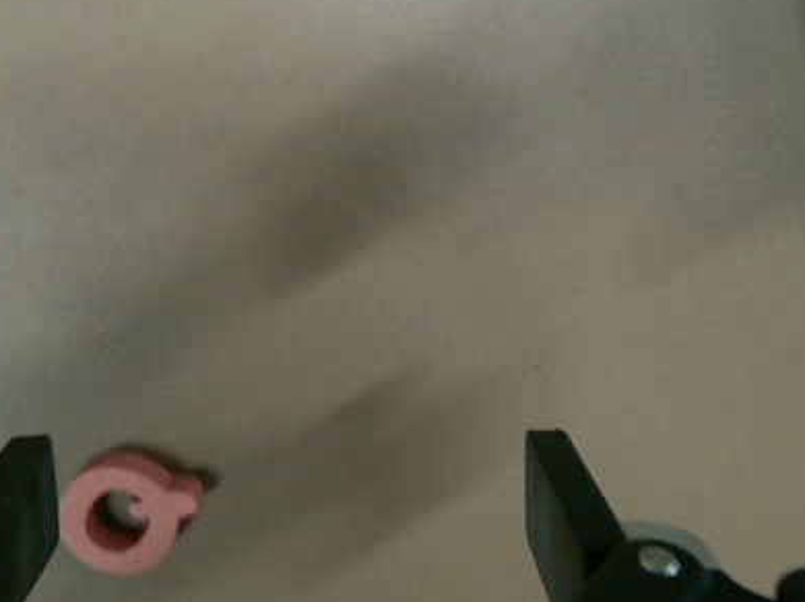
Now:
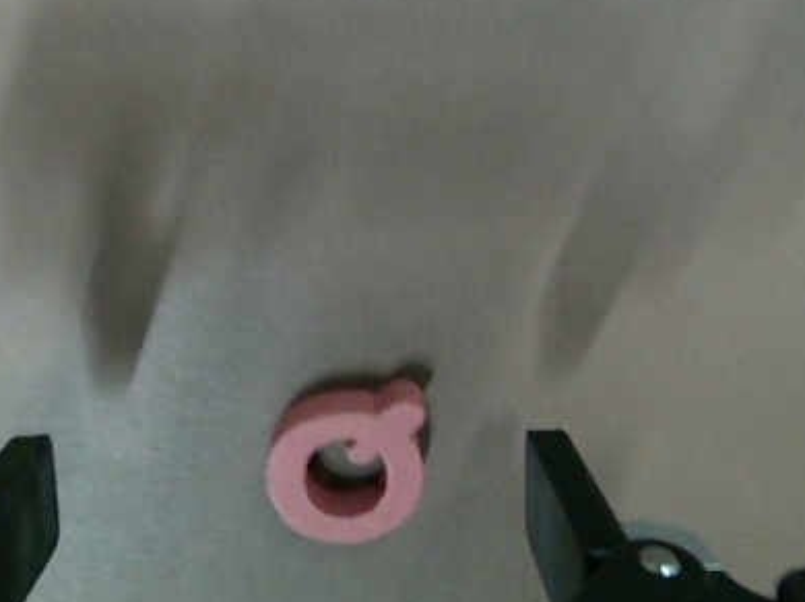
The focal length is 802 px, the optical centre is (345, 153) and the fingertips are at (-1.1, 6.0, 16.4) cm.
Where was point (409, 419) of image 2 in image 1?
[184, 506]
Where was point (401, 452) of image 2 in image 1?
[165, 524]
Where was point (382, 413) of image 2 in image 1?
[169, 492]
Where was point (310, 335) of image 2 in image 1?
[155, 412]
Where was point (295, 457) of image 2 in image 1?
[95, 487]
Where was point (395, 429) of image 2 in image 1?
[171, 507]
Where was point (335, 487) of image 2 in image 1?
[106, 524]
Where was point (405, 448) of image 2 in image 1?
[170, 523]
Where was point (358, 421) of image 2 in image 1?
[150, 488]
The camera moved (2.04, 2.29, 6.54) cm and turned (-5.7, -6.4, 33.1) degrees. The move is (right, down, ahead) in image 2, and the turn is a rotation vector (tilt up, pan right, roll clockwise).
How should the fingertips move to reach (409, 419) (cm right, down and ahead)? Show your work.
In image 1: (184, 506)
Lens distortion: small
With the camera's turn undone = (184, 506) rotated by (5.7, 6.4, -33.1) degrees = (462, 422)
Shift in x = 462 - 409 = 53 px
Pixels from centre = 462 - 345 = 117 px
Depth = (focal length · move right - pixels from centre · move ahead) / shift = (802 · 2.04 - 117 · 6.54) / 53 = (1636.08 - 765.18) / 53 = 870.9 / 53 = 16.4 cm
Right of the camera = (x - centre x) · depth / focal length = (409 - 345) · 16.4 / 802 = 1.3 cm
Down from the camera = (y - centre y) · depth / focal length = (419 - 153) · 16.4 / 802 = 5.4 cm
Offset = (right, down, depth) - fingertips = (1.3, 5.4, 16.4) - (-1.1, 6.0, 16.4) = (2.4, -0.6, 0.0) cm
Would closing now pinch that exact spot? maybe
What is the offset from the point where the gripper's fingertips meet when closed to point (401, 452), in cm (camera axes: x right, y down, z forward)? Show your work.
In image 1: (165, 524)
Lens distortion: small
With the camera's turn undone = (165, 524) rotated by (5.7, 6.4, -33.1) degrees = (456, 445)
Shift in x = 456 - 401 = 55 px
Pixels from centre = 456 - 345 = 111 px
Depth = (focal length · move right - pixels from centre · move ahead) / shift = (802 · 2.04 - 111 · 6.54) / 55 = (1636.08 - 725.94) / 55 = 910.14 / 55 = 16.5 cm
Right of the camera = (x - centre x) · depth / focal length = (401 - 345) · 16.5 / 802 = 1.2 cm
Down from the camera = (y - centre y) · depth / focal length = (452 - 153) · 16.5 / 802 = 6.2 cm
Offset = (right, down, depth) - fingertips = (1.2, 6.2, 16.5) - (-1.1, 6.0, 16.4) = (2.3, 0.2, 0.1) cm
Would closing now pinch that exact spot? maybe
